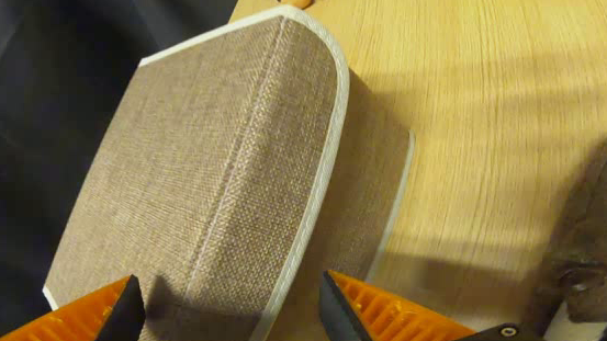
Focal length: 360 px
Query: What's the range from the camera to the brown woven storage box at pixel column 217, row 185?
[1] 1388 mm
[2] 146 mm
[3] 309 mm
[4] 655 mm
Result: [2] 146 mm
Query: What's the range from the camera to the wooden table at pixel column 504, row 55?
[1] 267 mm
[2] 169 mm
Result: [1] 267 mm
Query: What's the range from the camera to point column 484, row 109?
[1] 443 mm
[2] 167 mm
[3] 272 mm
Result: [3] 272 mm
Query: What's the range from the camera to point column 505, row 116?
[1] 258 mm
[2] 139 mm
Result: [1] 258 mm
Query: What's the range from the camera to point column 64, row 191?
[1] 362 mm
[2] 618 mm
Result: [2] 618 mm
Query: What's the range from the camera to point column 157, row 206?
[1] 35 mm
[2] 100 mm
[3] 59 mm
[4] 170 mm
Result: [4] 170 mm
